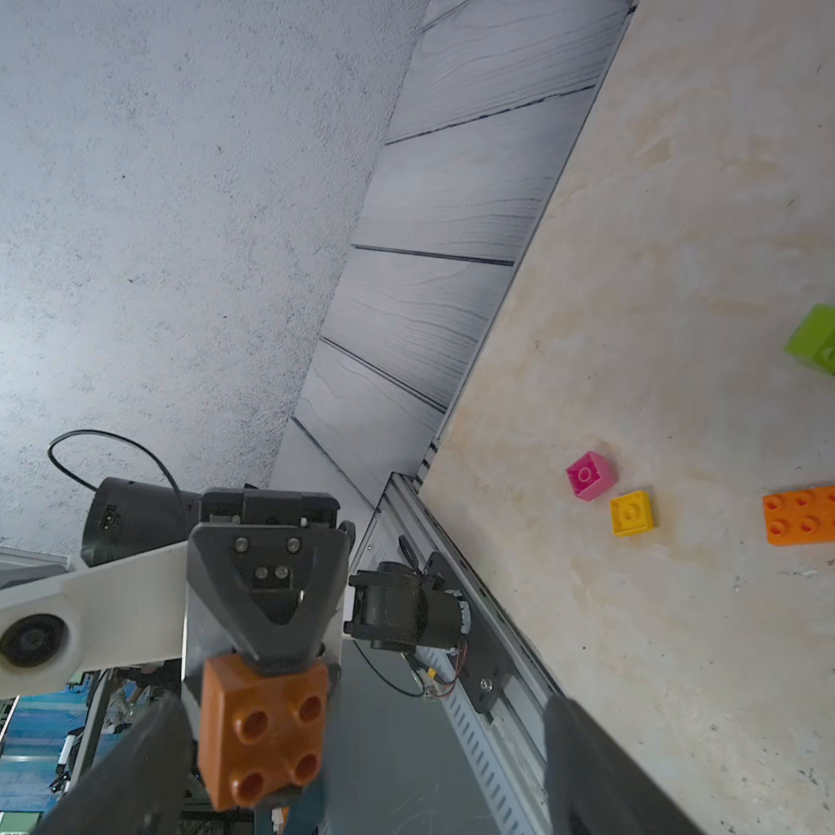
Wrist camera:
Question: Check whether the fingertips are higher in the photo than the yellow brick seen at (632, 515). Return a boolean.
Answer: false

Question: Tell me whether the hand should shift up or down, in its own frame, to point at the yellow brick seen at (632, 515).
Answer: down

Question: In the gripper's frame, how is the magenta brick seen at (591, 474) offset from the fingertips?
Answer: right 21.1cm, down 13.7cm and forward 32.5cm

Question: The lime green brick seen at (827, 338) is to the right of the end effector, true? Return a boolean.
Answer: true

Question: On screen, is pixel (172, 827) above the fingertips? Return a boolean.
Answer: false

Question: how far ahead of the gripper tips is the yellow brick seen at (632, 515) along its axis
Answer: 27.8cm

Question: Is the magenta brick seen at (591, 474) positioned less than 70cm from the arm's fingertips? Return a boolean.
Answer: true

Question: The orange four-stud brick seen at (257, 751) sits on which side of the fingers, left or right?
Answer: left

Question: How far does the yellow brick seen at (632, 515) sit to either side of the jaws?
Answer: right 22.9cm

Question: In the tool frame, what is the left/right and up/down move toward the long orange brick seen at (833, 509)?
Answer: right 28.9cm and down 7.7cm

